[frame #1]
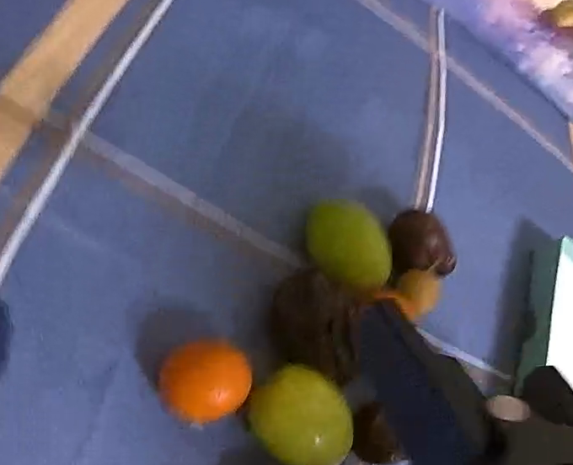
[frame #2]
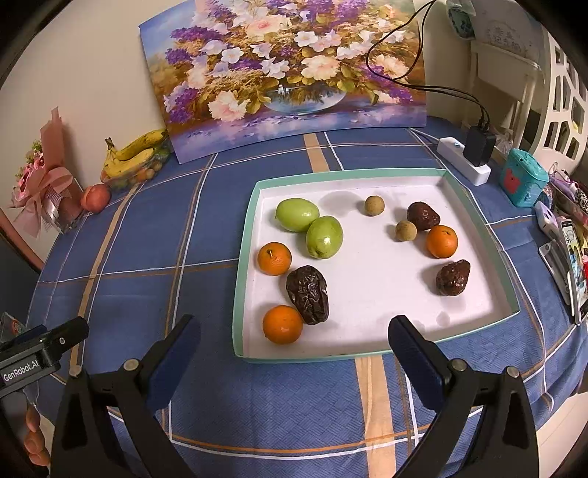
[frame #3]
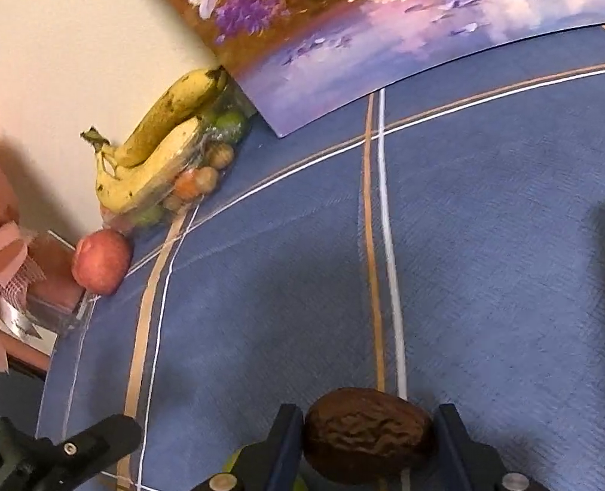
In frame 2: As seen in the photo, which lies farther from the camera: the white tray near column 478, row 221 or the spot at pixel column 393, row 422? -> white tray near column 478, row 221
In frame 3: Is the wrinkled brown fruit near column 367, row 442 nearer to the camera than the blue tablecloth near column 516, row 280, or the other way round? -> wrinkled brown fruit
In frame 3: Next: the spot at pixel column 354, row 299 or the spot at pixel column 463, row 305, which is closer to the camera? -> spot at pixel column 463, row 305
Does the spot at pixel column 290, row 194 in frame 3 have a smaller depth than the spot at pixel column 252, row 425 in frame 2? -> no
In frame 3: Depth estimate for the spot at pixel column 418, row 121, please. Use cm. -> 21.6
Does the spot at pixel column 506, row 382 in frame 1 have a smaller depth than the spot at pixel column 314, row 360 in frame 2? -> no
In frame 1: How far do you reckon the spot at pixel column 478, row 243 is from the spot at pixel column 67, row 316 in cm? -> 25.8
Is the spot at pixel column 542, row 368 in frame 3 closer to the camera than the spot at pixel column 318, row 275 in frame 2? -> yes
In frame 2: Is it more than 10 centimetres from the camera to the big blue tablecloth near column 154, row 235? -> yes
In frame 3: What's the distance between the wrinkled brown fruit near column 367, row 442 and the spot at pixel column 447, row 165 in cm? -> 14.2
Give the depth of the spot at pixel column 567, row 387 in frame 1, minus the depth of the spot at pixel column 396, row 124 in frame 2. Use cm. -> -24.8
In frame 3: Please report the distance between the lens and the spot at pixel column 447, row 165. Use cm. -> 18.0
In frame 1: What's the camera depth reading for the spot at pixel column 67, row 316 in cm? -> 19.3
